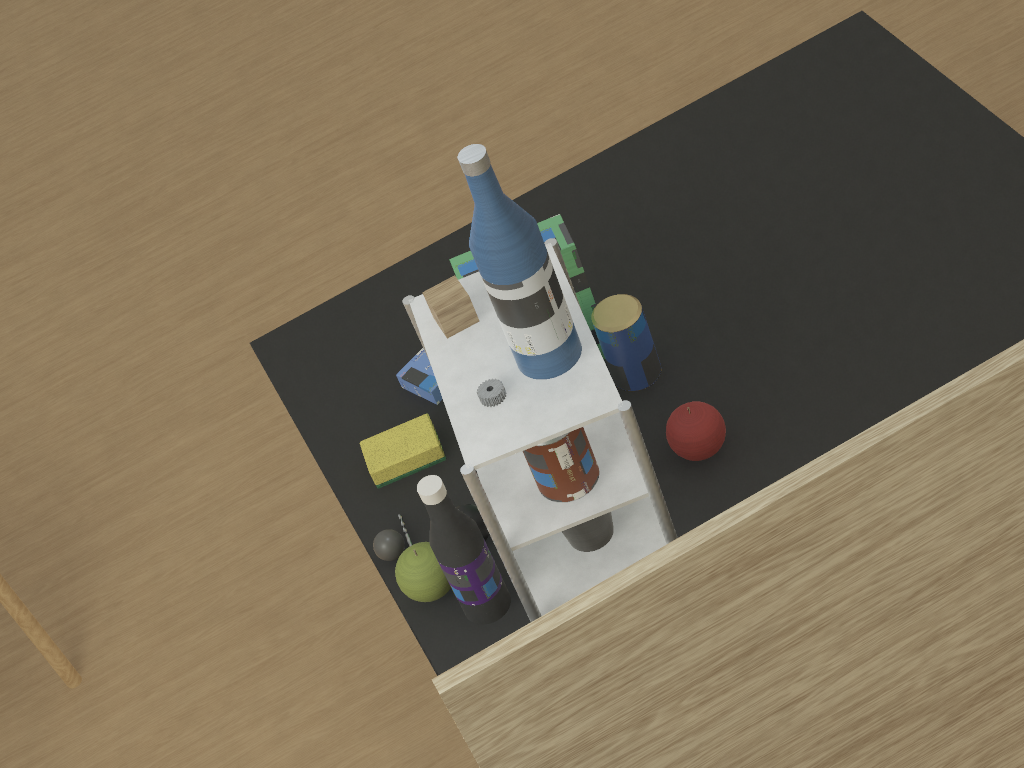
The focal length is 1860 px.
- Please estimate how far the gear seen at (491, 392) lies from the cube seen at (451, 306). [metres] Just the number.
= 0.13
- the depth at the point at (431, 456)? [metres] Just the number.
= 2.43
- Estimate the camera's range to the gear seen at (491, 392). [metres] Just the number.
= 2.06
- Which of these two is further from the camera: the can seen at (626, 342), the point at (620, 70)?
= point at (620, 70)
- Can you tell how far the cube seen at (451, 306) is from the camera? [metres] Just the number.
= 2.13
